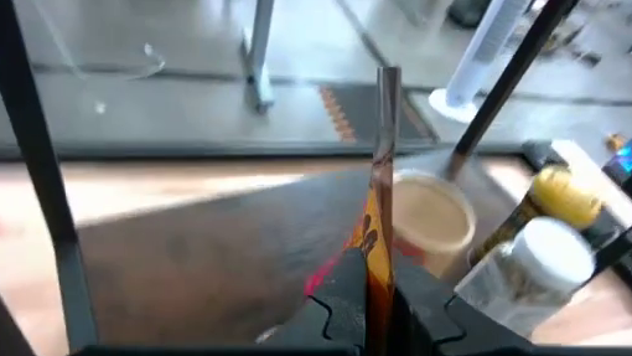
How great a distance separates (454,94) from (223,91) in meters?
1.346

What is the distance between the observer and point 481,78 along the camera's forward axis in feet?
7.536

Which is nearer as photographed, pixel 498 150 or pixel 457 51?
pixel 498 150

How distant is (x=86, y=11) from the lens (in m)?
2.262

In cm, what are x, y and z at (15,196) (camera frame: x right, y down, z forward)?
(-31.5, 2.0, 42.4)

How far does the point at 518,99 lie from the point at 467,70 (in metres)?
0.712

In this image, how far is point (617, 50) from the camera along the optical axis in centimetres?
401.3

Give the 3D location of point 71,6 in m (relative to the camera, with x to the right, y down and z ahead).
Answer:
(-1.343, -0.938, 2.258)

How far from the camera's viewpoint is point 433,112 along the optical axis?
2393 mm

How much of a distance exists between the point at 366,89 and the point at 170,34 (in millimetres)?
1157

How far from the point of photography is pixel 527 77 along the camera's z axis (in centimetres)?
305.5

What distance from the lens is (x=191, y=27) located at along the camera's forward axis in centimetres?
241.7

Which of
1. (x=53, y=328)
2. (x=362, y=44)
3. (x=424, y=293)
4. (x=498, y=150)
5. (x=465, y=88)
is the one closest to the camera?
(x=424, y=293)

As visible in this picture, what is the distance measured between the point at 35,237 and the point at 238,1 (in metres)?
2.745

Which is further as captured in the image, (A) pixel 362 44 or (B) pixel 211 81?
(A) pixel 362 44

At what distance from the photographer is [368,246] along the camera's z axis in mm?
96

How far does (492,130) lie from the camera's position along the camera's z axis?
2.371m

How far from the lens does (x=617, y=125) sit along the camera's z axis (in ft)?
9.305

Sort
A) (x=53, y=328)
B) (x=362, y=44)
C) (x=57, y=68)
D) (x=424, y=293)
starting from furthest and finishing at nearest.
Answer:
1. (x=362, y=44)
2. (x=57, y=68)
3. (x=53, y=328)
4. (x=424, y=293)

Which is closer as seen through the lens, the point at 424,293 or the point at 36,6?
the point at 424,293

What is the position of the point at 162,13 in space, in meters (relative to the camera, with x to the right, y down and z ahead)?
(-0.914, -0.984, 2.454)

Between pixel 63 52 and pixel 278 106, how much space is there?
104.4cm

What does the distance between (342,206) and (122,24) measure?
7.367ft
